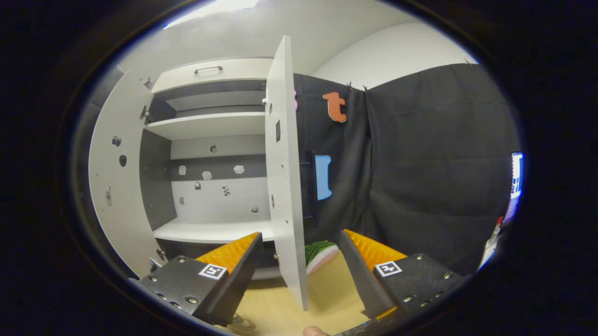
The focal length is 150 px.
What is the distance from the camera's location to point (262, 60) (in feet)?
1.366

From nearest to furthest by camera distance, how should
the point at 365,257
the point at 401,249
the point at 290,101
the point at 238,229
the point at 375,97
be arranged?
the point at 365,257
the point at 290,101
the point at 238,229
the point at 401,249
the point at 375,97

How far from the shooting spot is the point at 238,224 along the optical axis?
2.049ft

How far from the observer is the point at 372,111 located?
37.69 inches

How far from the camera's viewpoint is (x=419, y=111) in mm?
615

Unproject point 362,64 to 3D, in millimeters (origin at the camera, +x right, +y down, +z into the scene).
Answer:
(626, -1219, 1046)

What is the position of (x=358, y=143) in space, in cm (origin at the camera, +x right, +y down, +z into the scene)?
(39.0, -21.2, 93.8)

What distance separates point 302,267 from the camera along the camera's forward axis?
21.2 cm

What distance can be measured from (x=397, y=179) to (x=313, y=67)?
210.0cm

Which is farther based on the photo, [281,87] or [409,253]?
[409,253]

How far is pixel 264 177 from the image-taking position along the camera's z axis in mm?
705

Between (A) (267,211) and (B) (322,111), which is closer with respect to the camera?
(A) (267,211)

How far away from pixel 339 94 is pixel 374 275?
3.872 ft

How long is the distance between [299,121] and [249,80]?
45.6 cm

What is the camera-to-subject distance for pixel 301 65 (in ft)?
5.523

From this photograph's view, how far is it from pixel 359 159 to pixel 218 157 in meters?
0.836

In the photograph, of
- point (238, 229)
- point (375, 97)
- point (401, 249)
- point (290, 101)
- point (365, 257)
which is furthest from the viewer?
point (375, 97)

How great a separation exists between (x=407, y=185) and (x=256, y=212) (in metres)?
0.857

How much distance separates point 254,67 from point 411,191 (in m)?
1.028

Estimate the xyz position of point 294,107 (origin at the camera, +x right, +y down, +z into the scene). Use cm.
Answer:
(-0.8, -10.6, 20.0)

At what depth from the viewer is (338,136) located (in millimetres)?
925

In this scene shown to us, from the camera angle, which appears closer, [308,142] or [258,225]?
[258,225]

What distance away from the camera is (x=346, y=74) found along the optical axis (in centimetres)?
126.5
